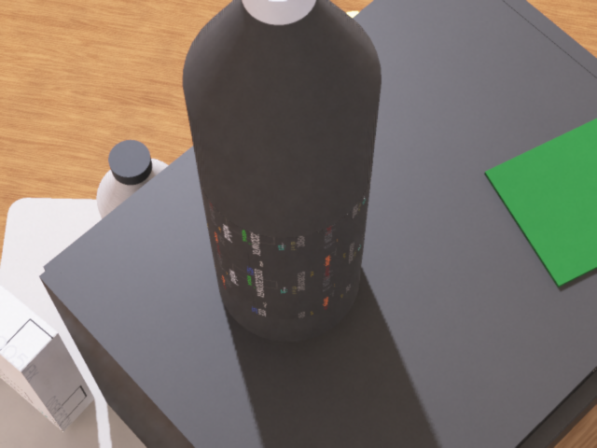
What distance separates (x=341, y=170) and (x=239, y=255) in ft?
0.34

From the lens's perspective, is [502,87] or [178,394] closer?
[178,394]

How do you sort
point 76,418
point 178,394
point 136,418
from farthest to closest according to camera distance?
point 76,418 → point 136,418 → point 178,394

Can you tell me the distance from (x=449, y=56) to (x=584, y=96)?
0.09 meters

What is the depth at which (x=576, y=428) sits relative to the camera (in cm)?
88.4

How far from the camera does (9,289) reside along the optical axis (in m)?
1.04

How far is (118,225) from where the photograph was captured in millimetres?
762

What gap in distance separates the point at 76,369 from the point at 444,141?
34.2cm

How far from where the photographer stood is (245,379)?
72.0 cm

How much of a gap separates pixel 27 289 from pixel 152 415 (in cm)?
31.0

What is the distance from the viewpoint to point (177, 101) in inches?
81.19

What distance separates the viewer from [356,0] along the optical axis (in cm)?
214.5

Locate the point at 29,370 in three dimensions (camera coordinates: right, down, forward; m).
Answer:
(-0.189, 0.102, 0.852)

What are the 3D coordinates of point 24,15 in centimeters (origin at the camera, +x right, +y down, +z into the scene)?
(-48.2, -36.7, 213.6)

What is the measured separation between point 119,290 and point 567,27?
5.056ft

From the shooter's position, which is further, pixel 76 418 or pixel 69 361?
pixel 76 418

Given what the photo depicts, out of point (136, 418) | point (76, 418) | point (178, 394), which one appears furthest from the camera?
point (76, 418)

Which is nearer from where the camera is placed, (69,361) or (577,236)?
(577,236)

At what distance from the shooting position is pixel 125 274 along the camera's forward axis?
748 millimetres

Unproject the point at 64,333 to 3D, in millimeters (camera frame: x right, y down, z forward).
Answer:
(-198, 93, 1026)

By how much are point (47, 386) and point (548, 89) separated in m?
0.42

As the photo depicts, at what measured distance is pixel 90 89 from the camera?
6.801 feet

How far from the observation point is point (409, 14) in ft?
2.71
